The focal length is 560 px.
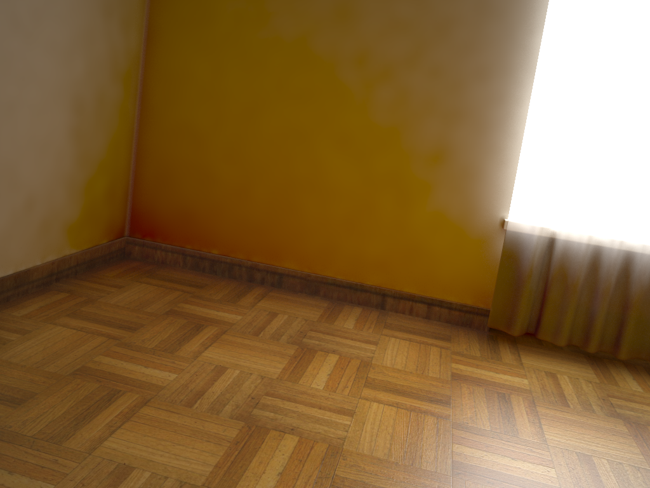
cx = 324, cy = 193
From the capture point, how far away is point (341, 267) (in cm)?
244

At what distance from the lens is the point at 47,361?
159 centimetres

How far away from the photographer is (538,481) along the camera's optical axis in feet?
4.43

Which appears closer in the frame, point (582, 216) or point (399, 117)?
point (582, 216)

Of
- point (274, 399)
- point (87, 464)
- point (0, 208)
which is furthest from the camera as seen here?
point (0, 208)

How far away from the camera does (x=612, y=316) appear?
2.16 m

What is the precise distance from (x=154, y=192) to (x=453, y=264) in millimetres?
1385

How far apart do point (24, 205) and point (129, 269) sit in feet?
2.05

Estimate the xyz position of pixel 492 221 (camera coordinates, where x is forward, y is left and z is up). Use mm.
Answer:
(2285, -682, -114)

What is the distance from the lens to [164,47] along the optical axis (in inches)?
98.8

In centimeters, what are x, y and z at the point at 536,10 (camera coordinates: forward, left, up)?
(216, -81, 70)

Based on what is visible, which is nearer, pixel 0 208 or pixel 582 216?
pixel 0 208

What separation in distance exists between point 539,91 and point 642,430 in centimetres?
119

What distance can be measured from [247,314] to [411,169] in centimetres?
88

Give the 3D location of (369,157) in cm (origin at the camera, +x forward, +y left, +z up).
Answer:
(236, -19, 15)

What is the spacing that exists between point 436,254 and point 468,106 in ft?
2.04

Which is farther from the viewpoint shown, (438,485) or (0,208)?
(0,208)

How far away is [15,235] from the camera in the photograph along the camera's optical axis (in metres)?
1.95

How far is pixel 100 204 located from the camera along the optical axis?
2.42 metres

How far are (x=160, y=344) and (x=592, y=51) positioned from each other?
1.85 meters

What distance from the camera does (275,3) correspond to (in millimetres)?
2379

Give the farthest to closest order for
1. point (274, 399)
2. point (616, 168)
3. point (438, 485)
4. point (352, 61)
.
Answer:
1. point (352, 61)
2. point (616, 168)
3. point (274, 399)
4. point (438, 485)

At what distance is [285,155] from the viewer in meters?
2.44
